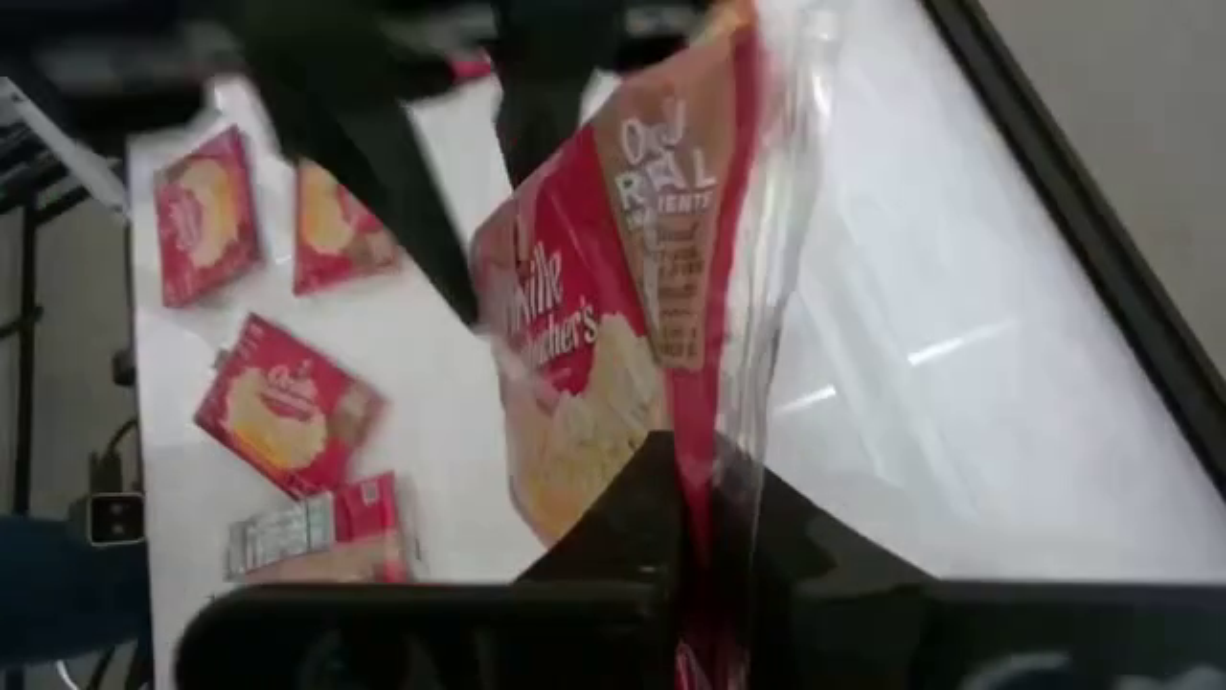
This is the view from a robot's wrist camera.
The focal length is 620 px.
- If the camera's axes are x right, y down, z forward, what are the coordinates of the packet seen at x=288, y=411 relative to the camera, in cm?
= (-26.0, 5.0, 48.9)
